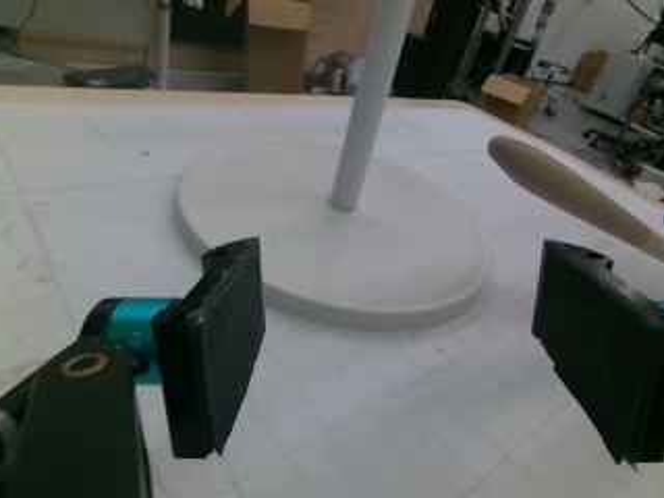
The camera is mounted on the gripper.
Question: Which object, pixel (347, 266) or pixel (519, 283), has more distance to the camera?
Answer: The farther one is pixel (519, 283).

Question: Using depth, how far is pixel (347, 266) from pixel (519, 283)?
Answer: 13cm or so.

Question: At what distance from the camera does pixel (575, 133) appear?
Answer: Estimated at 346cm.

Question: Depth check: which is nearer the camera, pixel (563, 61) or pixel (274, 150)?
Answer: Pixel (274, 150), I think.

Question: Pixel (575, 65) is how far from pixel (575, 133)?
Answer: I'd say 104cm.

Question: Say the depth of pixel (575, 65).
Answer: Maybe 405cm.

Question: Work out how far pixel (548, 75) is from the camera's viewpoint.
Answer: The depth is 384cm.

